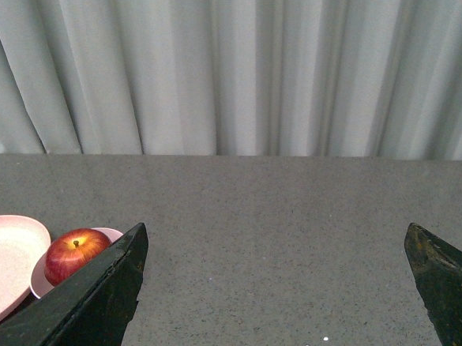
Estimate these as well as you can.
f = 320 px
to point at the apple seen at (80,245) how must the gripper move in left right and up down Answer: Left: 8.1 in / down: 8.1 in.
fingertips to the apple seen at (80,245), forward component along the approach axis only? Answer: 7.7 in.
